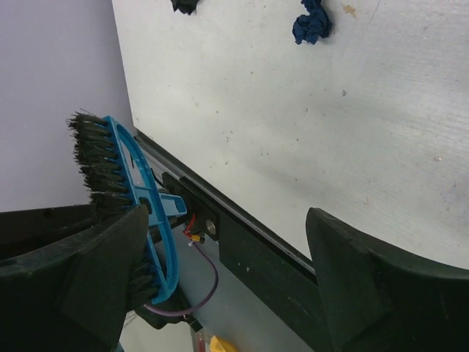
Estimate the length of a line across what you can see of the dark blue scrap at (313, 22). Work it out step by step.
Real span ≈ 3.1 cm
Edge pixels: (294, 22), (331, 22)
Apparent span = 331 - 294 = 37 px
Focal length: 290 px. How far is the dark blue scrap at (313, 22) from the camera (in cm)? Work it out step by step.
Distance = focal length · real span / apparent span = 290 · 3.1 / 37 = 24.3 cm
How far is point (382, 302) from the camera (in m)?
0.075
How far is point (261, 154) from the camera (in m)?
0.382
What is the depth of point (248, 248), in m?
0.492
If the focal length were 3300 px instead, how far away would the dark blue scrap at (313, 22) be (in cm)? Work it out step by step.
Distance = focal length · real span / apparent span = 3300 · 3.1 / 37 = 276.5 cm
